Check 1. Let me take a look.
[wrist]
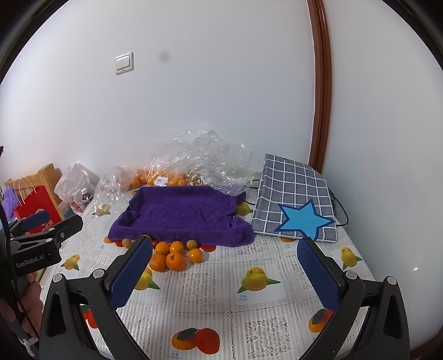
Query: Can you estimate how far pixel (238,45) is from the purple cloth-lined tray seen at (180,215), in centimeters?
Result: roughly 64.1cm
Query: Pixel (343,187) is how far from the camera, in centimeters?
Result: roughly 52.3cm
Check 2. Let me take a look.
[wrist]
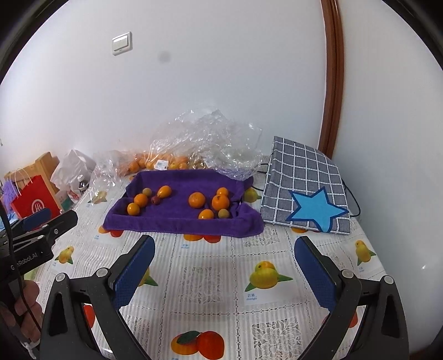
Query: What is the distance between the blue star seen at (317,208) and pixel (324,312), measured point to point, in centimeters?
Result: roughly 24.7cm
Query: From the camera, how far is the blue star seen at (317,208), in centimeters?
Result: roughly 37.4cm
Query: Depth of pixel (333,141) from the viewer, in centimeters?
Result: roughly 57.8cm
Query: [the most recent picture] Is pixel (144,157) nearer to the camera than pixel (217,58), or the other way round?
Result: pixel (217,58)
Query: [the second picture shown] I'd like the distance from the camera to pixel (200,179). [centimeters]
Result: roughly 51.2cm
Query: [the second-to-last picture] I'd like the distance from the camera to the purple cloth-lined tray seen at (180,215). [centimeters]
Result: roughly 48.6cm
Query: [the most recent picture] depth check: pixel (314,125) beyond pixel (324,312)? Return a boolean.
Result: true
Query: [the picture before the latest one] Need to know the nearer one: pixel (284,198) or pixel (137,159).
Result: pixel (284,198)
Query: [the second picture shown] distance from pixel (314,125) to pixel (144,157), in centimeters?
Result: roughly 70.6cm
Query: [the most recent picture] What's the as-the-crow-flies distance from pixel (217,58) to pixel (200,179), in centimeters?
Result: roughly 42.7cm
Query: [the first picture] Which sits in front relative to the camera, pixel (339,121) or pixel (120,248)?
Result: pixel (120,248)
